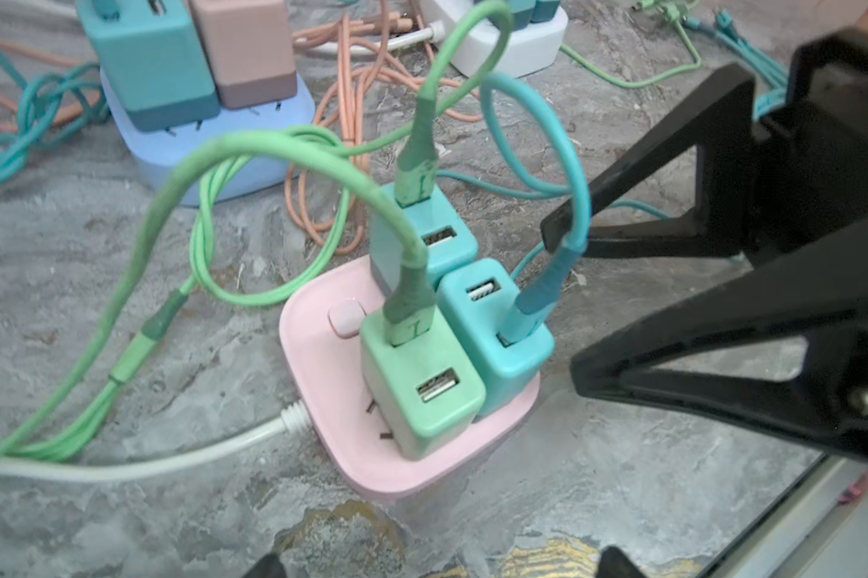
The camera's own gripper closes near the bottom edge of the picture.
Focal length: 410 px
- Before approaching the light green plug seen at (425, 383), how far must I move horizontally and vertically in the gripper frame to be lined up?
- left by 0.1 inches, up by 0.9 inches
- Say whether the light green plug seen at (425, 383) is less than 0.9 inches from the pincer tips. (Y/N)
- N
